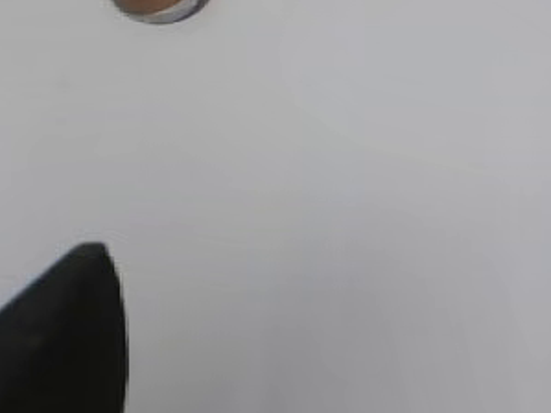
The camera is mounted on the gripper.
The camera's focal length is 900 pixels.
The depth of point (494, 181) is 0.40 m.
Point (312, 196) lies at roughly 0.40 m from the camera.
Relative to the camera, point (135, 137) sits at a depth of 0.43 m.
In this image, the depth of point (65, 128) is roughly 0.43 m.
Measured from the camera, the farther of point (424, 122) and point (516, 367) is point (424, 122).
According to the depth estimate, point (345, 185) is 0.41 m from the camera.
